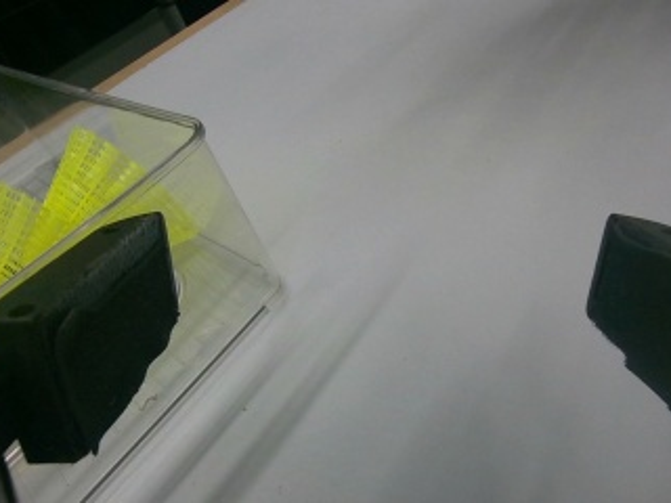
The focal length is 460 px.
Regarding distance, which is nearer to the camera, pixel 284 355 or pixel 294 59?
pixel 284 355

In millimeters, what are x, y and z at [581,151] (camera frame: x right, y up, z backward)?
(111, 45, -200)

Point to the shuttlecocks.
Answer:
(78, 183)

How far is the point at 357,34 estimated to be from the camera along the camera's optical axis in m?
0.352

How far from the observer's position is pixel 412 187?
21.5cm

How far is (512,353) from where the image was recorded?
0.146 metres

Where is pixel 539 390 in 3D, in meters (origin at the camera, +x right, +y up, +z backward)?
(0.062, -0.042, -0.135)

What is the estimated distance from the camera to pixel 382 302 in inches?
6.85

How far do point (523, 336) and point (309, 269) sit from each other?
9.0 cm

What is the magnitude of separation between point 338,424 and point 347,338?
0.032 metres

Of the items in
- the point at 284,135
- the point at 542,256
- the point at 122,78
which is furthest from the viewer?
the point at 122,78

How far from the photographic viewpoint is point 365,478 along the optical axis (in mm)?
132

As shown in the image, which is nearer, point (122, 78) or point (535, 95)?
point (535, 95)

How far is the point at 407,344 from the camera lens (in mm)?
158

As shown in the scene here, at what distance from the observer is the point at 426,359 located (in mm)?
153

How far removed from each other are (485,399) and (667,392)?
6.8cm

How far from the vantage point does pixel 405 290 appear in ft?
0.573

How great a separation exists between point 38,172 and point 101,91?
6.52 inches
